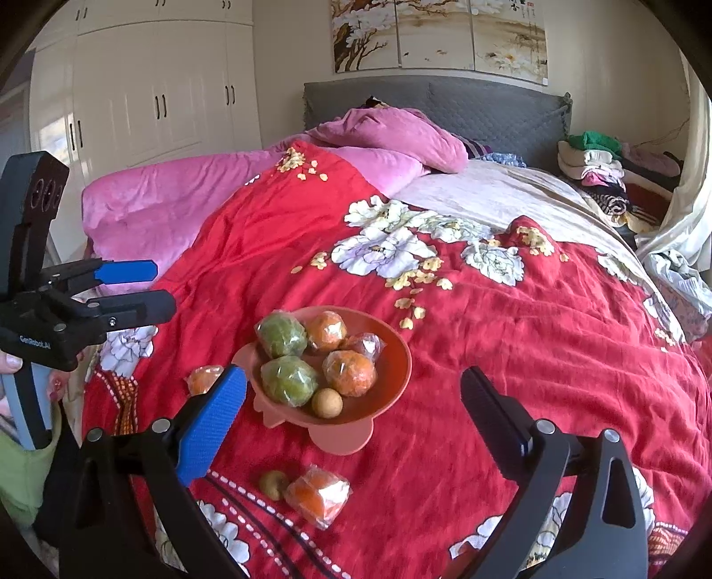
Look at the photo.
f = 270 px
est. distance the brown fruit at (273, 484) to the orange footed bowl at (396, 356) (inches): 5.9
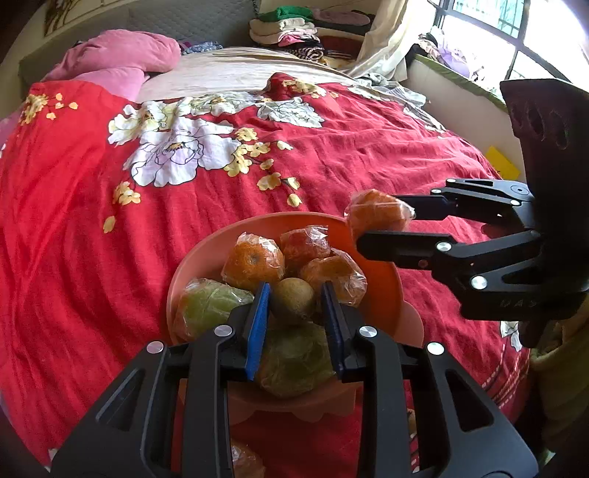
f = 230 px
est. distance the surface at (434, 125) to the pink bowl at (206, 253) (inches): 21.4
